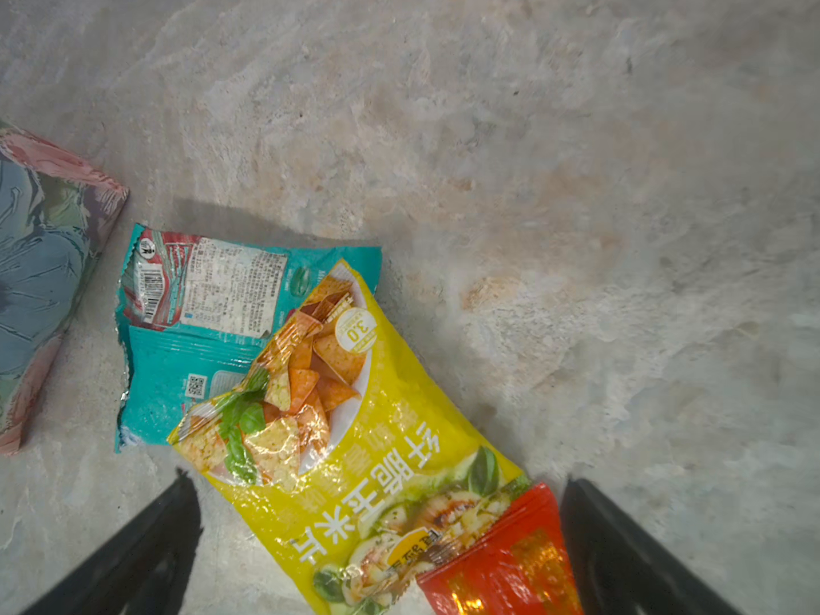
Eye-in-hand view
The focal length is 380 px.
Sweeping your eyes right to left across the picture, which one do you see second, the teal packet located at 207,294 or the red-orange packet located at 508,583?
the teal packet
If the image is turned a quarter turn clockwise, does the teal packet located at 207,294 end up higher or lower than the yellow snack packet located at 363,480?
higher
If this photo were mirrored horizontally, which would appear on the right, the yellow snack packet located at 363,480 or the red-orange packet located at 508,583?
the yellow snack packet
